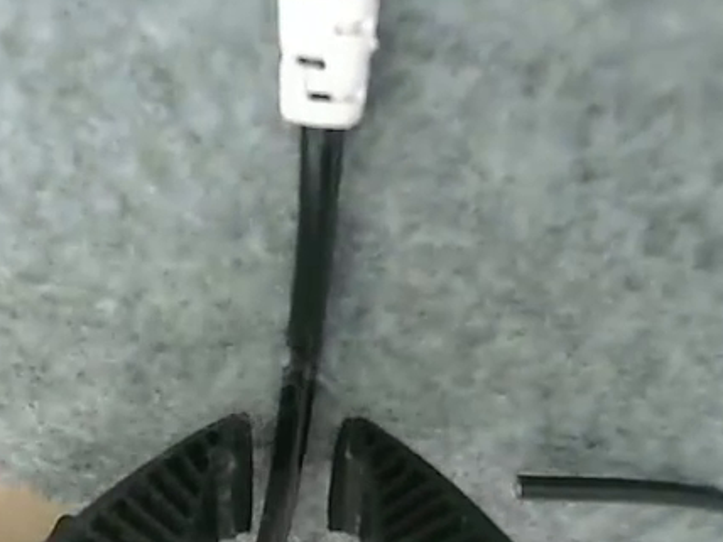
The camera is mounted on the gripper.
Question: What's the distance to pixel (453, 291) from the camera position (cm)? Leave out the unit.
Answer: 11.9

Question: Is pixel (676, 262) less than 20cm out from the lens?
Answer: Yes

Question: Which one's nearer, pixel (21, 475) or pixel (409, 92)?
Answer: pixel (409, 92)

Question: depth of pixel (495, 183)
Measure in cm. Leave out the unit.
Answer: 11.1

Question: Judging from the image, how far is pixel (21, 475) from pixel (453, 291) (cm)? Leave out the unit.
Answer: 9.3

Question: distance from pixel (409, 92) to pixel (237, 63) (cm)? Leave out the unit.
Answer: 2.4

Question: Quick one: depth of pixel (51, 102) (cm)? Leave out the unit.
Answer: 10.9

